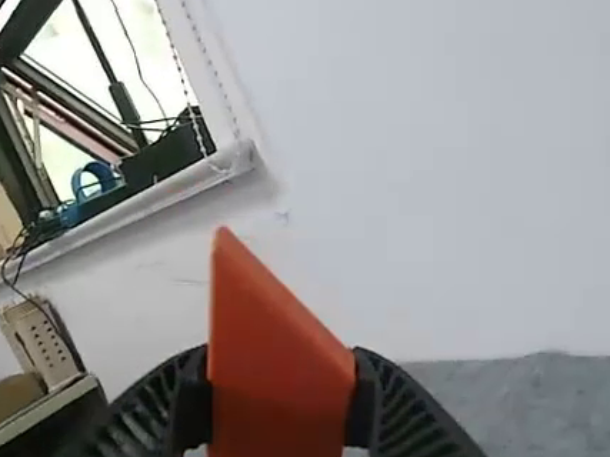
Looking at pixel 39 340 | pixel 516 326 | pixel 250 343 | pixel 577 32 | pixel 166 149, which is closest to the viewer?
pixel 250 343

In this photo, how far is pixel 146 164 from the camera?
0.931 meters

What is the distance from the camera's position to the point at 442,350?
625 mm

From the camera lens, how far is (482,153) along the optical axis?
522 millimetres

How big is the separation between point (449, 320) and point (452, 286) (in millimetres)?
38

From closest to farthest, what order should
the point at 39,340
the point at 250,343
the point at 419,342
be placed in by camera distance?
the point at 250,343
the point at 419,342
the point at 39,340

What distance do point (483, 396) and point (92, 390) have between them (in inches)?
39.69

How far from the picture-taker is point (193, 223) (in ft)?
2.694

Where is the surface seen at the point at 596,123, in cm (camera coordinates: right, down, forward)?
(20.6, -7.4, 45.6)

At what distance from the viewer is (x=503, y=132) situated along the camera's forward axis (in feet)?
1.653

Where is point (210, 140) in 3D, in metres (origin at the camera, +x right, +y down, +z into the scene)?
(-0.113, -0.105, 0.772)

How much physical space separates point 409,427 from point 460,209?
18.66 inches

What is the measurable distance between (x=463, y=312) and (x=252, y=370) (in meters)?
0.502

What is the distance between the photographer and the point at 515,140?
0.500m

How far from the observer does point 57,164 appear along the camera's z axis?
1.243m

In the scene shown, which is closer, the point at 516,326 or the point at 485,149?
the point at 485,149

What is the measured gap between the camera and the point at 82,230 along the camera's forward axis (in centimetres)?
95.8

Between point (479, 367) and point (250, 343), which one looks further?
point (479, 367)

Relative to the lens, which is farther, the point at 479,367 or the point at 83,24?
the point at 83,24

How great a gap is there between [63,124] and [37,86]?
0.316 feet

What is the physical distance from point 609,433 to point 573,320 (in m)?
0.119

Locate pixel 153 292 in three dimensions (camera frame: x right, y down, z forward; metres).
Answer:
(-0.223, 0.094, 0.950)

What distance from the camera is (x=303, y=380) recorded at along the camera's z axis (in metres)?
0.118
